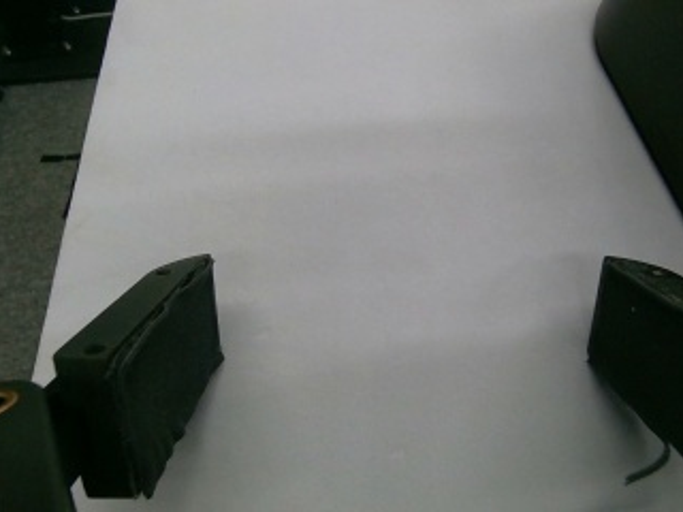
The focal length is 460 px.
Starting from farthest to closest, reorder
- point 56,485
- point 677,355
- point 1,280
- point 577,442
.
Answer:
point 1,280
point 577,442
point 677,355
point 56,485

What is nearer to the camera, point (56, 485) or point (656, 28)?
point (56, 485)

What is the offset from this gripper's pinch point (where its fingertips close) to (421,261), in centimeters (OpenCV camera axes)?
(1.2, -0.6, 4.4)

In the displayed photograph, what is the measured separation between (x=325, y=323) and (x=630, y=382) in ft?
0.280

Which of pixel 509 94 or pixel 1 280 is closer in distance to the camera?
pixel 509 94

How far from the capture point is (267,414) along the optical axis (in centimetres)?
13.5

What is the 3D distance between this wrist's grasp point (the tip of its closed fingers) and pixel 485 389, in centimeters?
4.8

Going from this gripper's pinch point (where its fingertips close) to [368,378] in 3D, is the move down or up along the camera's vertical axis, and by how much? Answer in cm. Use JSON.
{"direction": "down", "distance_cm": 2.9}

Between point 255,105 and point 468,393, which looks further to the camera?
point 255,105

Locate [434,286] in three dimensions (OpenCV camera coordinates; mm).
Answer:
(31, 10, 152)

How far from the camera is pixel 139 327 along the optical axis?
7.8 cm

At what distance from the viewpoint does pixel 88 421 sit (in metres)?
0.070

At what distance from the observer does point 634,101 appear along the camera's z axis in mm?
177

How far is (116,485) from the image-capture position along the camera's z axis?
74 millimetres

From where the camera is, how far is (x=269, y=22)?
0.211m

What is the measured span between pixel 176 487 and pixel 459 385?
0.080 metres

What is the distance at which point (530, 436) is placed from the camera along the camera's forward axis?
0.128 meters

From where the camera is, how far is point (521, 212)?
0.537ft

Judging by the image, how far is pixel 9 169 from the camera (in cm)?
103.8

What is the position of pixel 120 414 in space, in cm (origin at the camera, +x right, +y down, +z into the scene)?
(-3.3, 2.4, 7.0)

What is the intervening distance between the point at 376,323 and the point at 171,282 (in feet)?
0.237

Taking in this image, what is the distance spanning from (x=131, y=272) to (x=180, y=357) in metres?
0.078

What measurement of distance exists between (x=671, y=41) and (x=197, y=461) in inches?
7.92

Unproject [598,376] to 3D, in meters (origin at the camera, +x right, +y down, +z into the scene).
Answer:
(0.070, 0.033, 0.122)

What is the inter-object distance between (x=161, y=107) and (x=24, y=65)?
1258mm

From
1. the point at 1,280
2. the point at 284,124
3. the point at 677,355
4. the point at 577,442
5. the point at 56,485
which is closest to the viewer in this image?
the point at 56,485

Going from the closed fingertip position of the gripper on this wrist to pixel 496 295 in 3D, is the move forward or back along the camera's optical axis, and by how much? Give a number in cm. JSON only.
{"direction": "forward", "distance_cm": 3.6}
